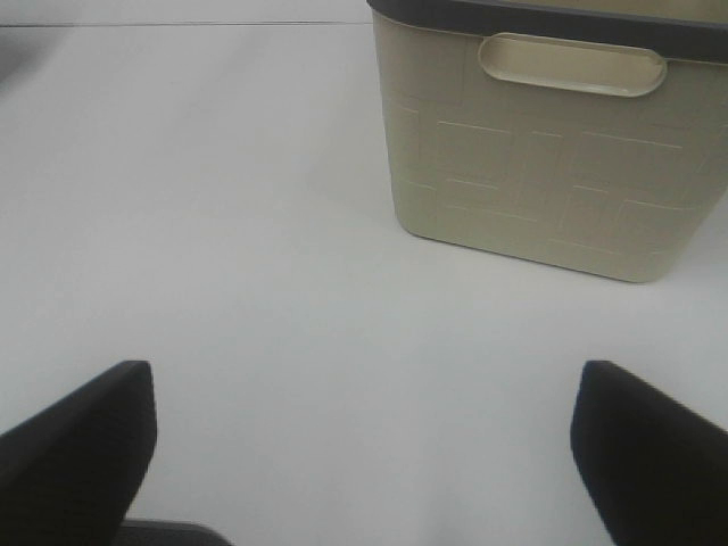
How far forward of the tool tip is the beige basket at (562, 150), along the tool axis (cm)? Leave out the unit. 23.9
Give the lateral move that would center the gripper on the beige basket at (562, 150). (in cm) 12.4 right
